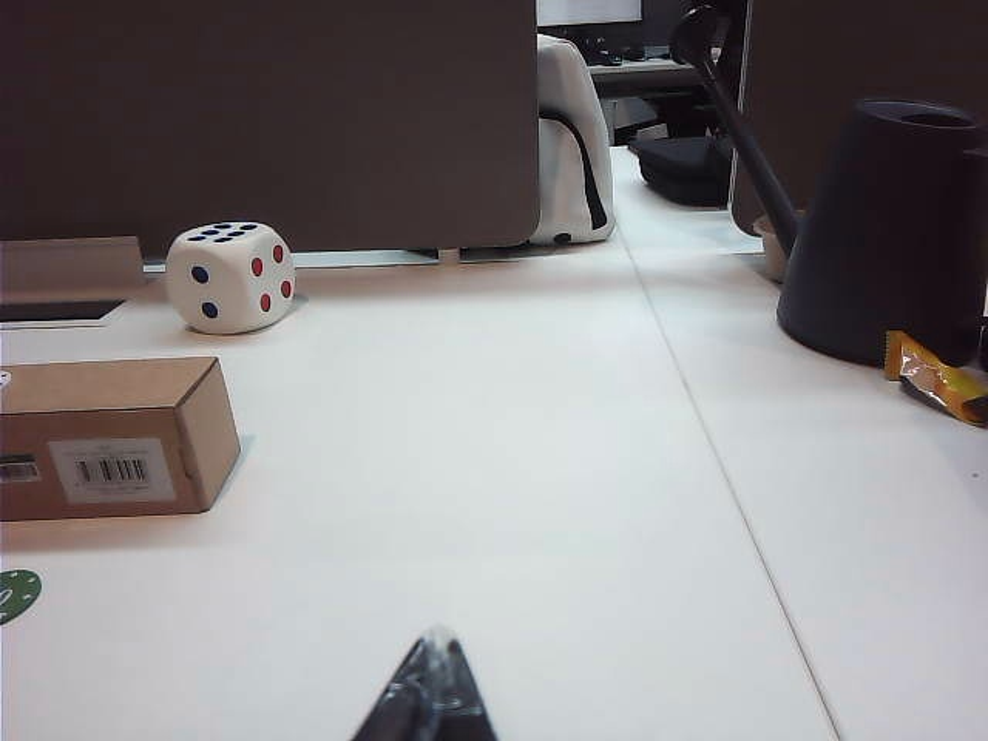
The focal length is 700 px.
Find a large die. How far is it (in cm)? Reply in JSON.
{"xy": [227, 269], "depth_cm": 59.1}
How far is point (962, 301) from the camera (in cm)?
49.2
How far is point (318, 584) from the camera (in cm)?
33.8
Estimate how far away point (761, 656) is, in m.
0.291
